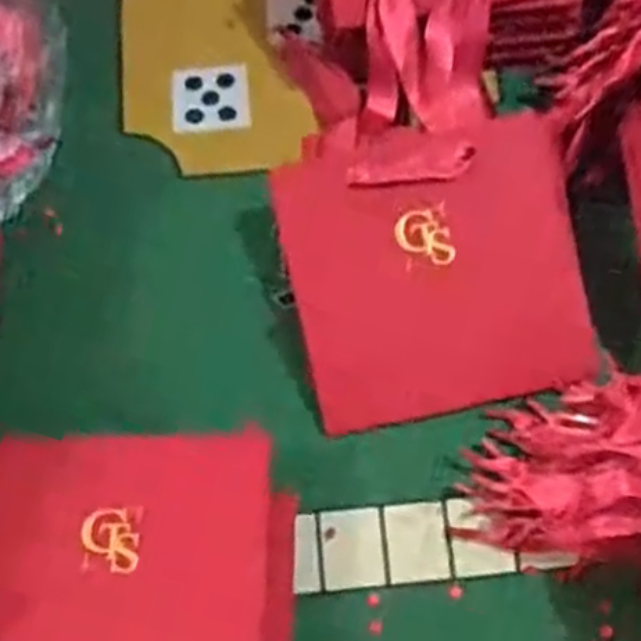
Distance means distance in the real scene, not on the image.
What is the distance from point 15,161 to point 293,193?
0.160 m

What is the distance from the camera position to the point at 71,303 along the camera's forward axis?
55.2 cm

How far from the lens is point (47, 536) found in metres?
0.433

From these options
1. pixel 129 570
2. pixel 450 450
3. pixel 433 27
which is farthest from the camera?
pixel 433 27

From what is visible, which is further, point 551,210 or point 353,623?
point 551,210

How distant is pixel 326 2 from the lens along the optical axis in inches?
21.21

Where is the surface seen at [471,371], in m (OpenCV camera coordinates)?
(0.077, 0.027, 0.483)

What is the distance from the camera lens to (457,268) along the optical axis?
49.3 centimetres

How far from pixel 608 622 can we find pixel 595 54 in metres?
0.300

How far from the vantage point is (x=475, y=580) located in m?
0.435

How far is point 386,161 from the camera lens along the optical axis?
0.505 meters

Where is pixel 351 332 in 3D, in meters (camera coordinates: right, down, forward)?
(0.017, 0.008, 0.485)

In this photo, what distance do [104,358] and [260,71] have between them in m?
0.189

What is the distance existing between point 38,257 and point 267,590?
24.1 centimetres

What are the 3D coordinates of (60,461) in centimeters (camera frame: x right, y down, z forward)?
(-12.0, 6.7, 45.1)

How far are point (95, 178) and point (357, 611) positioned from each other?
0.932 feet

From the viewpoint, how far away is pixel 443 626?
0.426m

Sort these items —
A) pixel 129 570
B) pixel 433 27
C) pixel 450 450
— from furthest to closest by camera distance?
pixel 433 27, pixel 450 450, pixel 129 570

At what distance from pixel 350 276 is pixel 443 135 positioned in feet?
0.293

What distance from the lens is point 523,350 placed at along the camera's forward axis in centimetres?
48.2

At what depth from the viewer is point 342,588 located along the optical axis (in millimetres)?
438

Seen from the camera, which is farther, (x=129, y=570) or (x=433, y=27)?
(x=433, y=27)
